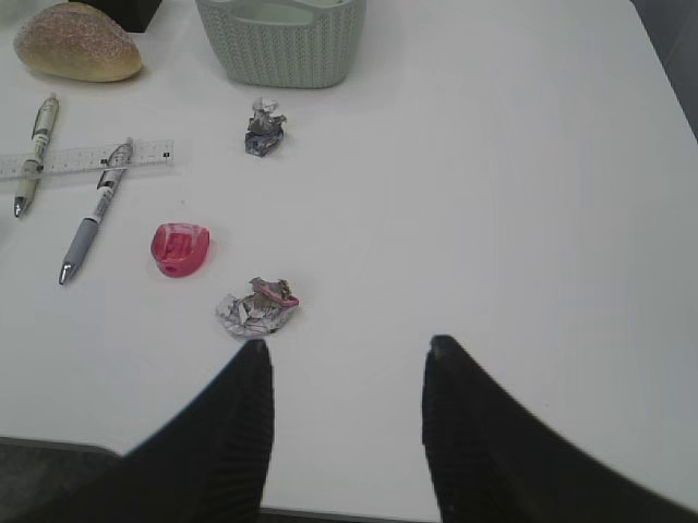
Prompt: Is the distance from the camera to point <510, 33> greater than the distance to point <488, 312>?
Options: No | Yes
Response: Yes

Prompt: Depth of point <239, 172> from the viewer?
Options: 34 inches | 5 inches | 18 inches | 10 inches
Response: 18 inches

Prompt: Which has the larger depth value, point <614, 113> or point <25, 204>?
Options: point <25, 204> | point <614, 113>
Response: point <614, 113>

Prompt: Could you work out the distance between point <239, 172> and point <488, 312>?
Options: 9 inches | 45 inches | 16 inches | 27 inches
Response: 9 inches

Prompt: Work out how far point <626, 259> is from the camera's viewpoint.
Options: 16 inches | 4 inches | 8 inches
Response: 16 inches

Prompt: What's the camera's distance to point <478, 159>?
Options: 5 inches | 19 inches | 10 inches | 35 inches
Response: 19 inches

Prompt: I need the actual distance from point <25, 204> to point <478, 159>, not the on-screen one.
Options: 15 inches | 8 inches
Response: 15 inches

